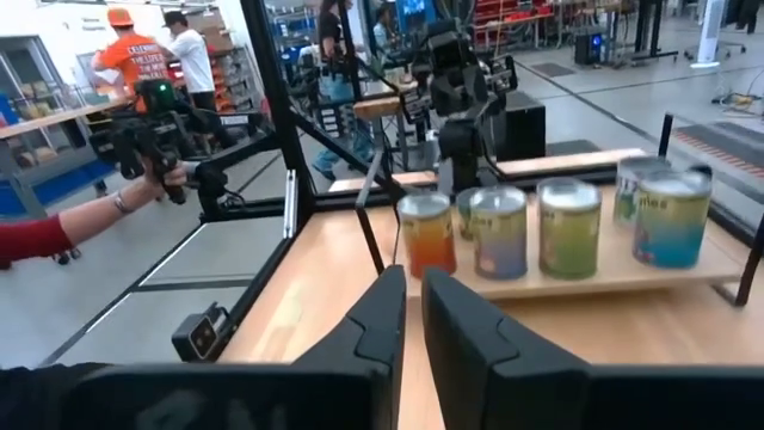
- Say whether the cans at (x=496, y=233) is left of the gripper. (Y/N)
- N
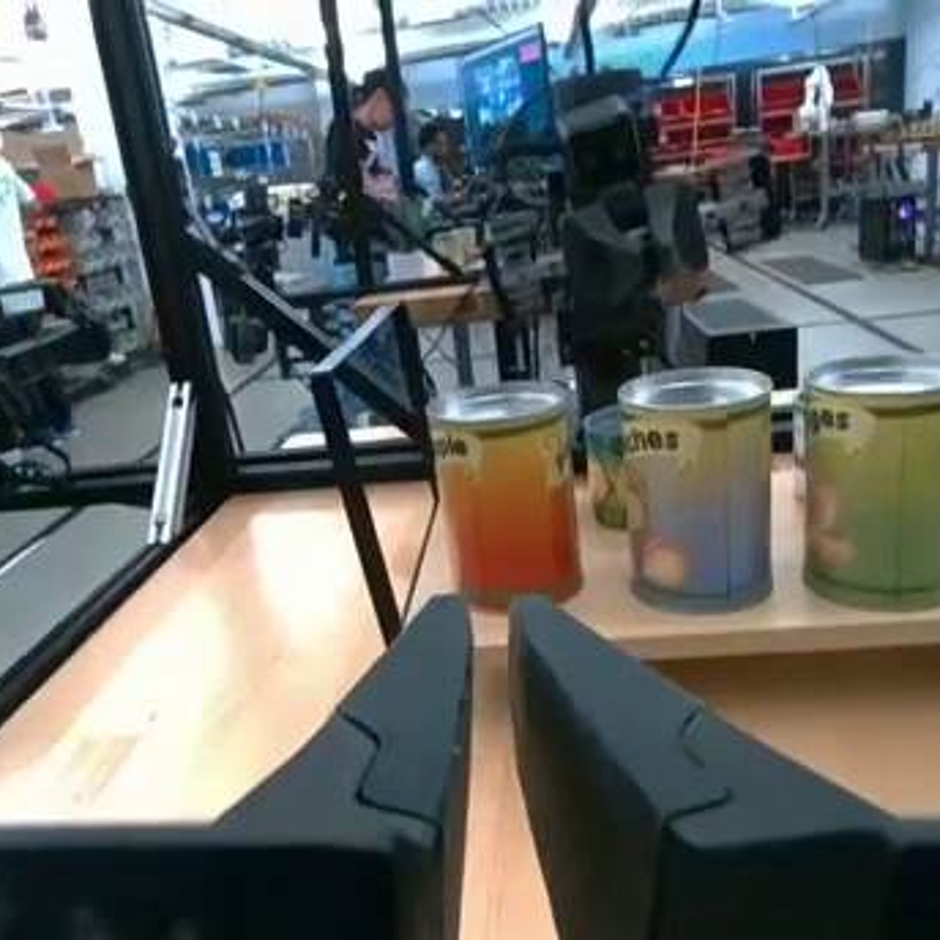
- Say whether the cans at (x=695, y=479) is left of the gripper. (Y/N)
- N
